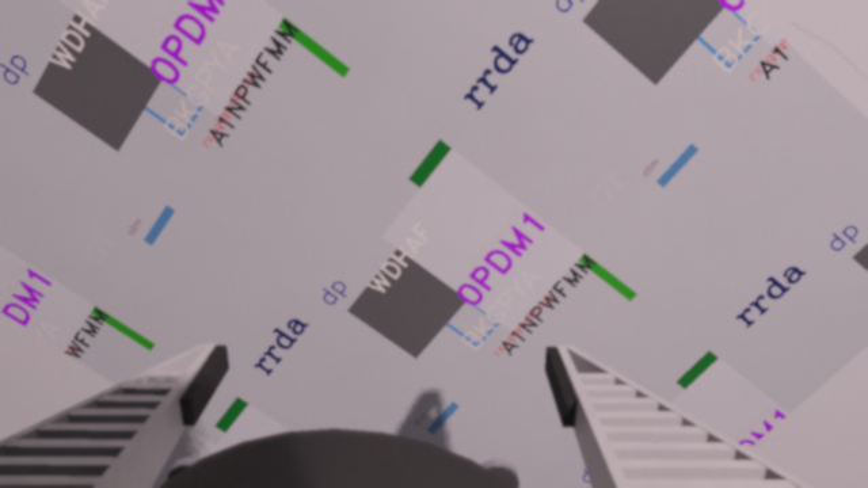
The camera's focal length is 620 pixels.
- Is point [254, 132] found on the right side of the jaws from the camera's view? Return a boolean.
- false
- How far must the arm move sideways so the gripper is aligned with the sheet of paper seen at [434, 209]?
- 10 millimetres right
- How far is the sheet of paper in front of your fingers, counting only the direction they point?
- roughly 63 millimetres
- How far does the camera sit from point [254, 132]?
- roughly 178 millimetres
